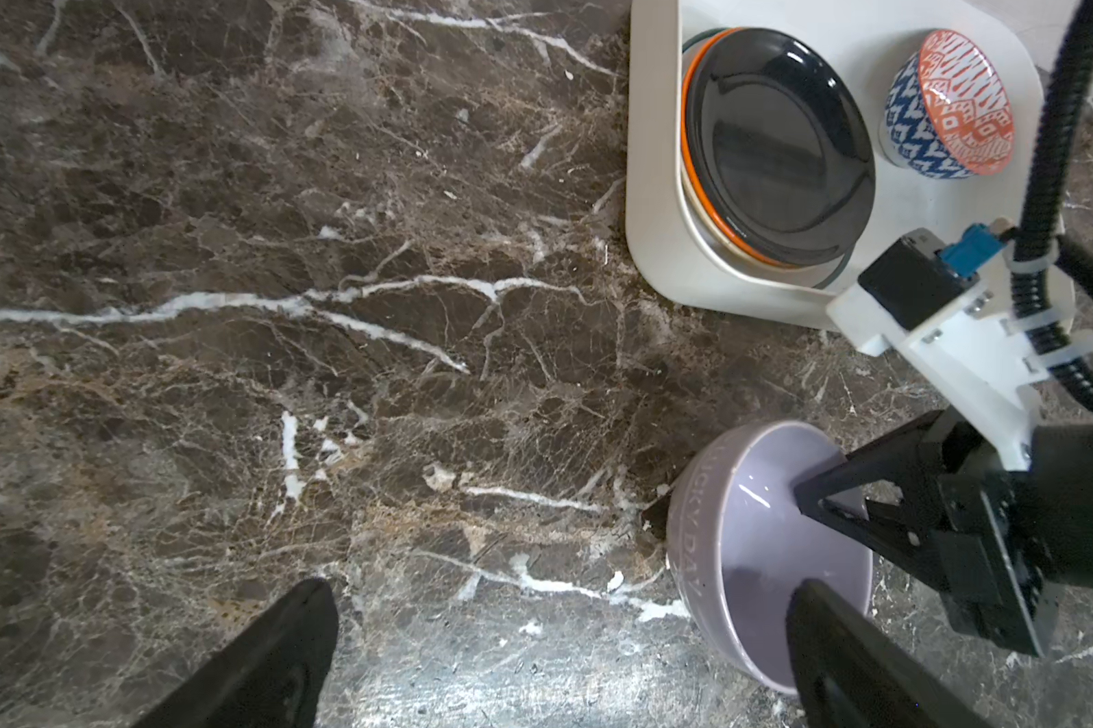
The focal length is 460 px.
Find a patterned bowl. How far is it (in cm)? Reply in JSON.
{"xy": [947, 76], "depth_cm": 39.9}
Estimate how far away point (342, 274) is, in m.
0.244
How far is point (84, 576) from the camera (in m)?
0.191
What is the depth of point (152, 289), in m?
0.214
